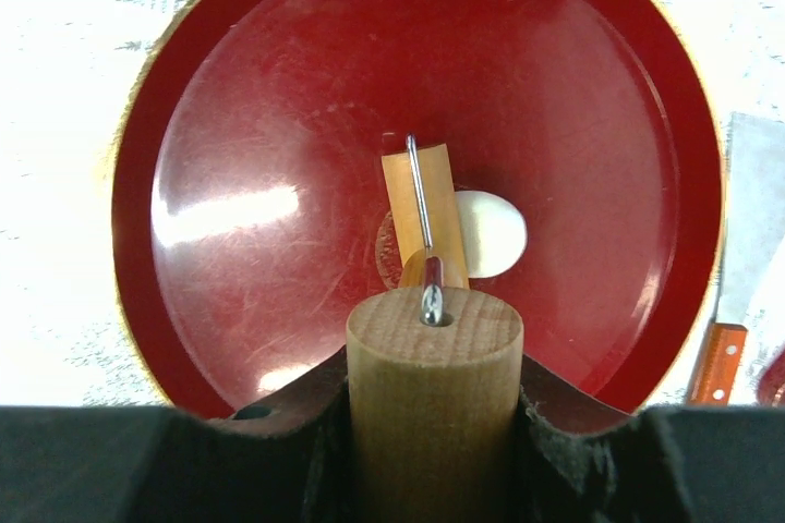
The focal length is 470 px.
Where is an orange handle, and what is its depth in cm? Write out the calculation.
Pixel: (715, 371)
Opposite edges: (700, 360), (736, 370)
Span in the image = √((736 - 700)² + (370 - 360)²) = 37 px
Physical span ≈ 2.3 cm
Distance from the camera = focal length · physical span / span in the image = 470 · 2.3 / 37 = 29.2 cm
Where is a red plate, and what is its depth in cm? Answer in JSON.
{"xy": [548, 84], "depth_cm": 23.8}
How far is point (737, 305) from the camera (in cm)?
30.2
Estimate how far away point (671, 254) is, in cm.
27.5
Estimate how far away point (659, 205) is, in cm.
26.6
